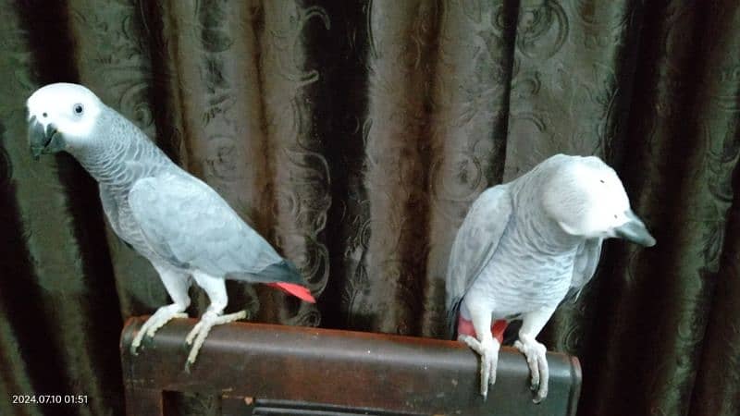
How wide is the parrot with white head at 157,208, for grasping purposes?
About 84 mm, judging by the image.

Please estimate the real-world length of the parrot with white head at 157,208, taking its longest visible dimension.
Best guess, 300 mm.

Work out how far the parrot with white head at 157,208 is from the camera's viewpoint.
The camera is 679 mm from the parrot with white head at 157,208.

